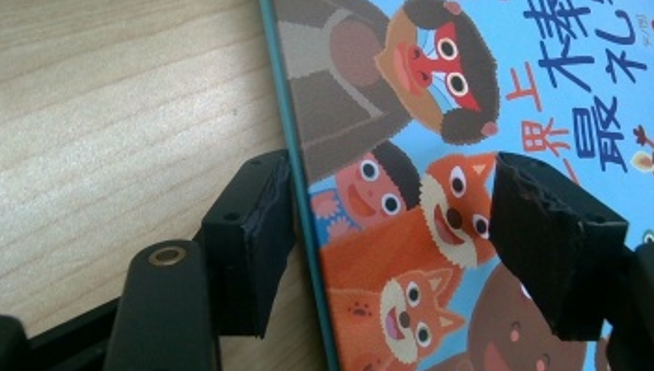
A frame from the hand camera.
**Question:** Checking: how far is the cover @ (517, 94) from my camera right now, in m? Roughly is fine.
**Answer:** around 0.13 metres

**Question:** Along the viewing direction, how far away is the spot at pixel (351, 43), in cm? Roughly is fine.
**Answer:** around 10 centimetres

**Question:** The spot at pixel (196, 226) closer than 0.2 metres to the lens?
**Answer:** yes

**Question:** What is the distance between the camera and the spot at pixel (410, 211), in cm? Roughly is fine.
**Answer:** around 10 centimetres

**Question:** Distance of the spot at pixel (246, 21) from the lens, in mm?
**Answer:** around 112 millimetres

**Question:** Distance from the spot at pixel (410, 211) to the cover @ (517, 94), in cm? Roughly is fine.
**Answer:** around 6 centimetres

